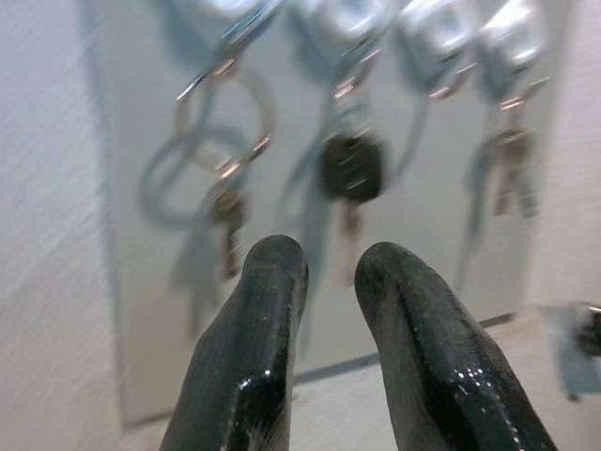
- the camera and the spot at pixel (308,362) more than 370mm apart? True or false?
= false
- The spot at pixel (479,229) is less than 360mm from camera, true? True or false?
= true
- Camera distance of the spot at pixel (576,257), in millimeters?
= 345
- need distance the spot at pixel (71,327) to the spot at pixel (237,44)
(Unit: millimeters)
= 143
